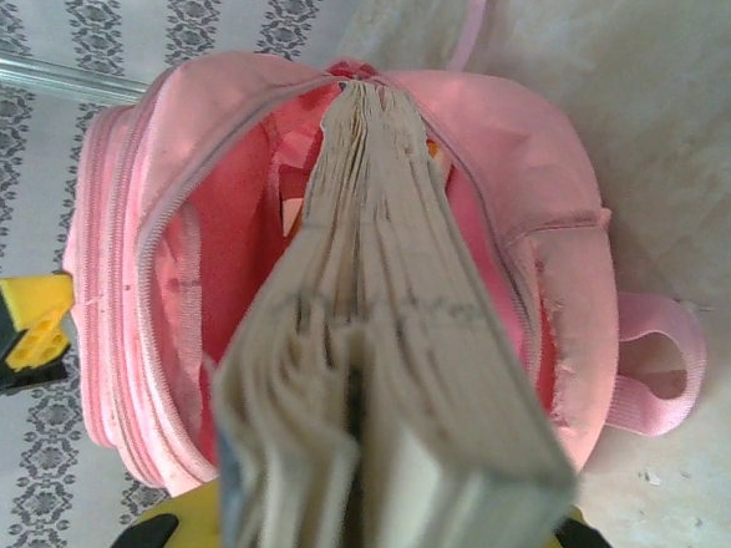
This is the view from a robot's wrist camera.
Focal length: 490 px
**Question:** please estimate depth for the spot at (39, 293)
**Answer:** 287 mm

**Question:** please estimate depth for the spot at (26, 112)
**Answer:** 788 mm

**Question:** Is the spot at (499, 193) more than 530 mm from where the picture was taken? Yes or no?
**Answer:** no

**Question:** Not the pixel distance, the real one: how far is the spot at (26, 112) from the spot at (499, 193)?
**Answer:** 870 mm

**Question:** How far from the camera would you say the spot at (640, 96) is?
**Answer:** 242 mm

